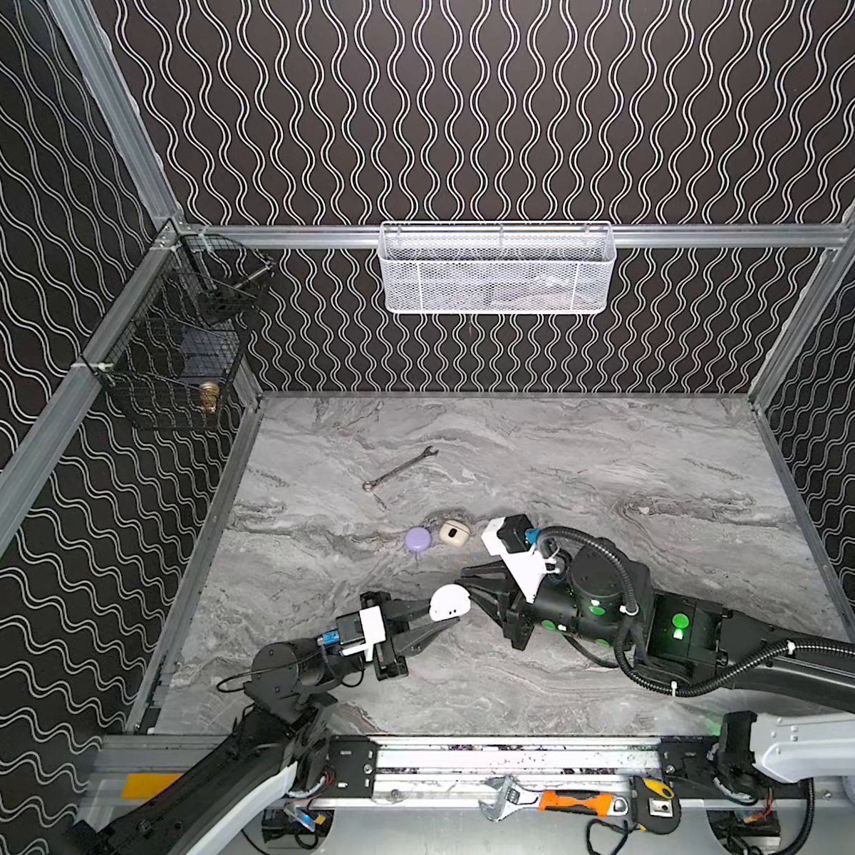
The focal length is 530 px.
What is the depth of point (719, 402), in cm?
122.0
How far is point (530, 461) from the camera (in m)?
1.115
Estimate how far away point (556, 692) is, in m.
0.828
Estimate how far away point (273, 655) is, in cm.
57.1
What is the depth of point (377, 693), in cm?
82.9
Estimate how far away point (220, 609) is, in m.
0.911
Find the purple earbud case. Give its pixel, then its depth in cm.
(417, 538), 98.0 cm
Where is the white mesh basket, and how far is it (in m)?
(509, 268), 1.036 m
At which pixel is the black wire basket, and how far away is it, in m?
(182, 353), 0.927 m
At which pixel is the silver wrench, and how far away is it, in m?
(366, 486), 1.069 m
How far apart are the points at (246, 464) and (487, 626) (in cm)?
61.3
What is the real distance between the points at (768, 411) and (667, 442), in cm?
29.5
